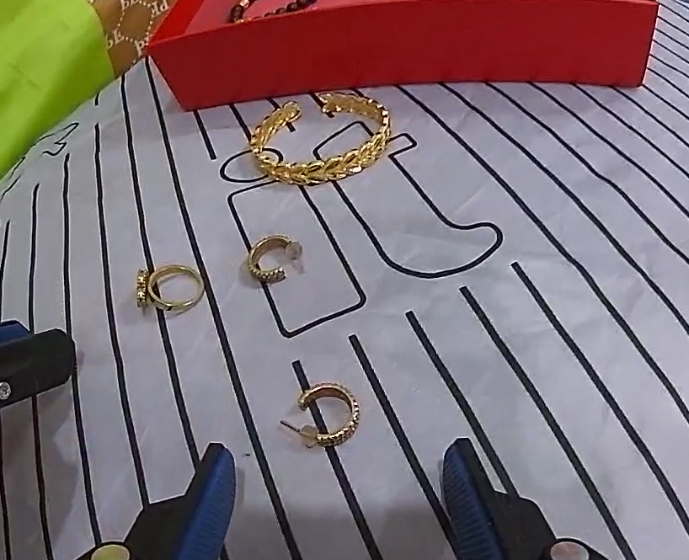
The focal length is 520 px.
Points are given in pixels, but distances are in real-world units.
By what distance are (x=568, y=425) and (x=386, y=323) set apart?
61 millimetres

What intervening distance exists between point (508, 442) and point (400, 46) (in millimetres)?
176

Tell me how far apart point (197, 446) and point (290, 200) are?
9.9 cm

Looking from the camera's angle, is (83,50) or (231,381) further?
(83,50)

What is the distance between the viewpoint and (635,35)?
0.616ft

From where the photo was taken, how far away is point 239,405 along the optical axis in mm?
146

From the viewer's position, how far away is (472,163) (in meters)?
0.194

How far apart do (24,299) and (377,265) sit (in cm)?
14.8

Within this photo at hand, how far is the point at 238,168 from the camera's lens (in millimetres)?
217

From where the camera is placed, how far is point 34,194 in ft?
0.783

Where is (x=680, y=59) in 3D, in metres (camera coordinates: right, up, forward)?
(0.191, 0.131, 0.235)

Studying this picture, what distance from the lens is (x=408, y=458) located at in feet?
0.421

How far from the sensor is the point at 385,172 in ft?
0.652

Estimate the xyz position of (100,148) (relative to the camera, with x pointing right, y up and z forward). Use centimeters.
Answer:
(-13.0, 7.3, 25.4)

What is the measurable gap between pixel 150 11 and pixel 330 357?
0.309 m

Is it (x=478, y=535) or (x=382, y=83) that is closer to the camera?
(x=478, y=535)

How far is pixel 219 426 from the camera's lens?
5.63 inches

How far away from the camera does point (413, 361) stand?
0.146m

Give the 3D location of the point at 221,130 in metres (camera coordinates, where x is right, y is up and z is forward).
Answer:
(-0.058, 0.072, 0.240)

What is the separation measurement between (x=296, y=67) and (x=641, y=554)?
23.7 cm

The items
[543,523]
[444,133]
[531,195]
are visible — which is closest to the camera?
[543,523]

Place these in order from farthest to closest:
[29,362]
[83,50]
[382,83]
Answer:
[83,50] > [382,83] > [29,362]

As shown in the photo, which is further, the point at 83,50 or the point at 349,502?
the point at 83,50
